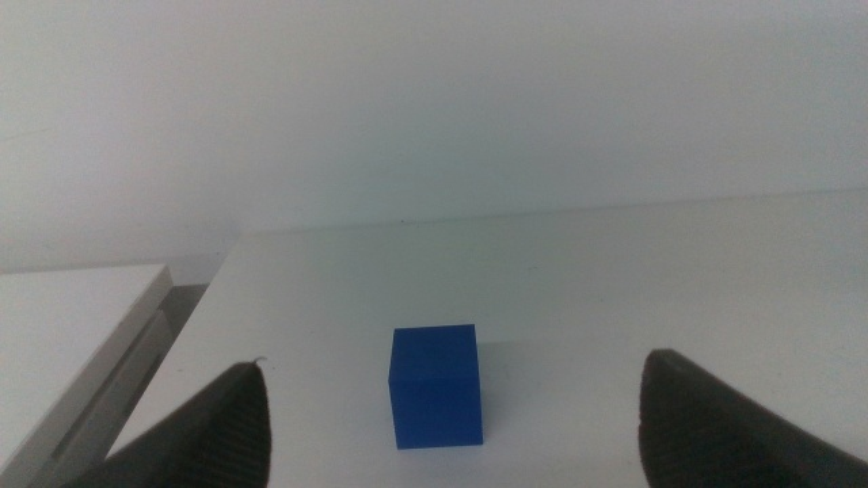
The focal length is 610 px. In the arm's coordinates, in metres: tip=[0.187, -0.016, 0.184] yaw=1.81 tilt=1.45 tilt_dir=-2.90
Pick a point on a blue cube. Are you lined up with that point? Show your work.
Blue cube: pixel (437, 387)
Going straight down, the gripper lands: below the image
Gap right in the image ≈ -0.006 m
Gap up in the image ≈ 0.171 m
Image right, in the arm's axes = (cos(yaw), sin(yaw)) = (cos(1.81), sin(1.81)) = (-0.237, 0.972)
Image up, in the arm's axes = (-sin(yaw), cos(yaw)) = (-0.972, -0.237)
Move = gap right × image right + gap up × image up = -0.006 × (-0.237, 0.972) + 0.171 × (-0.972, -0.237) = (-0.165, -0.046) m
Goal = tip + move = (0.187, -0.016) + (-0.165, -0.046) = (0.022, -0.062) m
Distance to move = √((-0.165)² + (-0.046)²) = 0.171 m
Lined up (within 0.02 m)? 0.171 ≥ 0.02, so no
